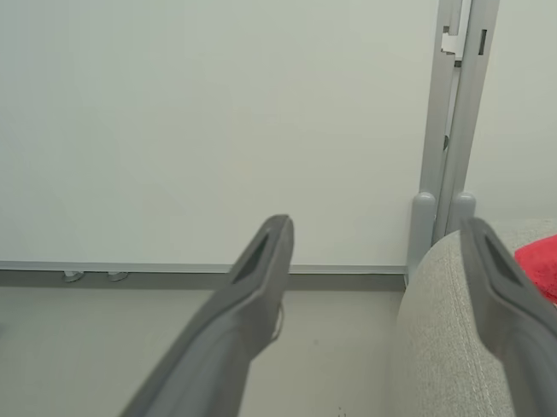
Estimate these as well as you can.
[request] Estimate depth: the surface at (x=268, y=145).
[reply] 674 mm
[request] How far apart, point to point, are the surface at (x=36, y=379) and the surface at (x=345, y=95)?
[reply] 651 mm
[request] How far is the surface at (x=99, y=59) from the surface at (x=320, y=169)?
[reply] 357 mm
[request] Find the real distance, not the image one, between the surface at (x=268, y=145) and the surface at (x=203, y=254).
[reply] 253 mm
[request] I need to know which of the surface at (x=104, y=68) and the surface at (x=203, y=254) is farther from the camera.
[reply] the surface at (x=203, y=254)
[request] Compute the depth of the surface at (x=36, y=379) in camera coordinates.
[reply] 728 mm
